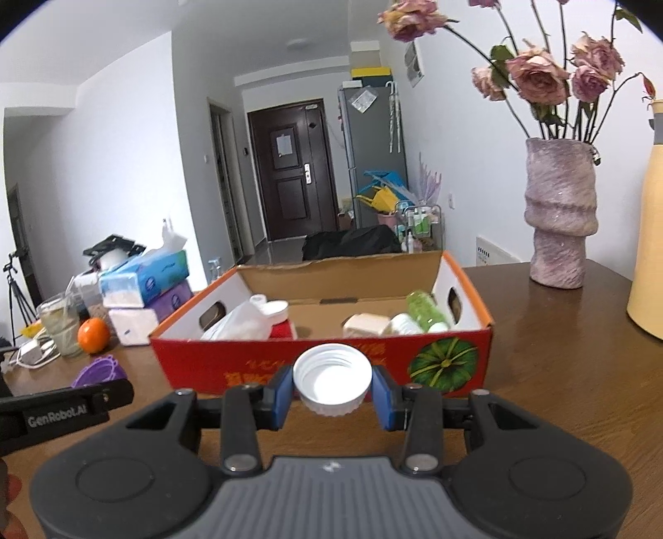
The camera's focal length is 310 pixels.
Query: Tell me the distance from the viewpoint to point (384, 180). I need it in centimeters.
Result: 226.7 centimeters
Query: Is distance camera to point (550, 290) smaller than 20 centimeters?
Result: no
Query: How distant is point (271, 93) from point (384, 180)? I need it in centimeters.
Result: 306.6 centimeters
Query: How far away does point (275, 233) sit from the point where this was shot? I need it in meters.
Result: 4.837 meters
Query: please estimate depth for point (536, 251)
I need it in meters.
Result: 0.442 meters
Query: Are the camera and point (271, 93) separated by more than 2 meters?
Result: yes
